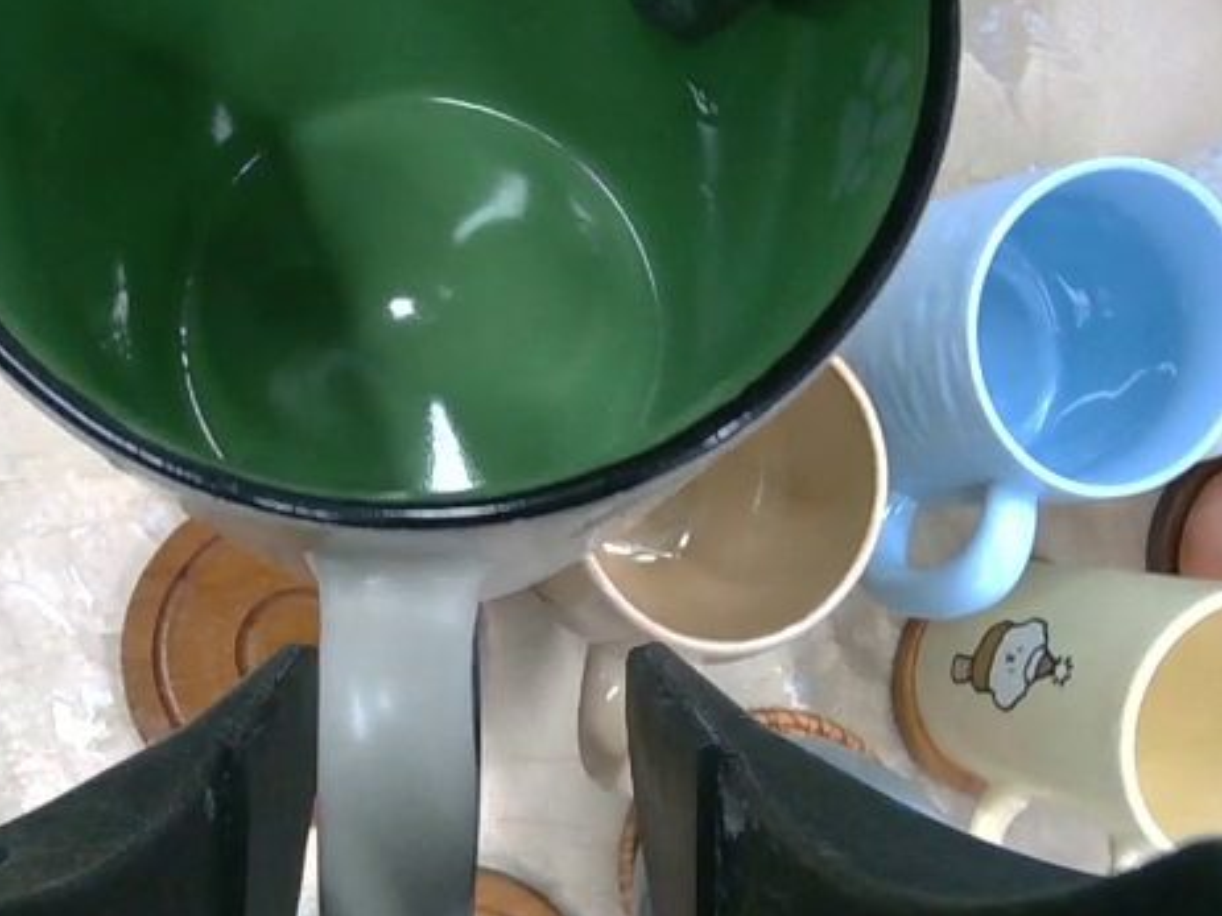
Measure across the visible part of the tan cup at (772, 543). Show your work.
Actual size ≈ 10.5 cm
Opposite edges: (581, 690), (885, 457)
Size in the image = √((885 - 581)² + (690 - 457)²) = 383 px
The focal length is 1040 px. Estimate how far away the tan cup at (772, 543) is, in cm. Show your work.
Depth = focal length × actual size / size in the image = 1040 × 10.5 / 383 = 28.5 cm
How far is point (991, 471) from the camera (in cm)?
28.4
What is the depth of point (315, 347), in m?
0.177
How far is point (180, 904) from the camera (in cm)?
8.0
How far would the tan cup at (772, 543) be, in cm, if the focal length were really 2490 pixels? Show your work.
Depth = focal length × actual size / size in the image = 2490 × 10.5 / 383 = 68.3 cm
